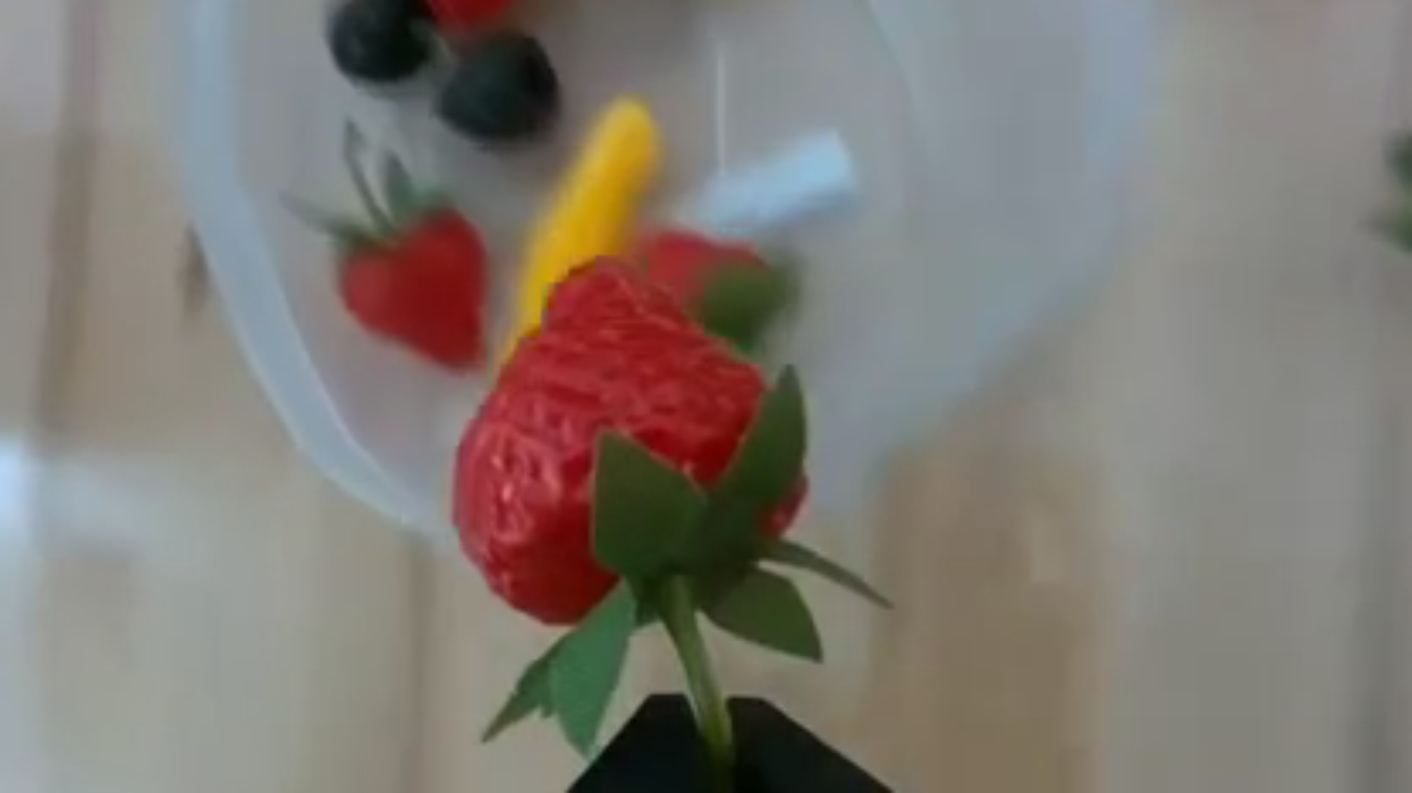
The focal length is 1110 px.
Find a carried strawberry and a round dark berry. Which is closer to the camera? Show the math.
Carried strawberry: at (631, 478), depth ≈ 12.4 cm
Round dark berry: at (501, 103), depth ≈ 25.6 cm
Compare the depths: 12.4 < 25.6
Answer: carried strawberry
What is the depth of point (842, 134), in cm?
25.9
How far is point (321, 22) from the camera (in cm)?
29.6
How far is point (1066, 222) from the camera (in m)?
0.25
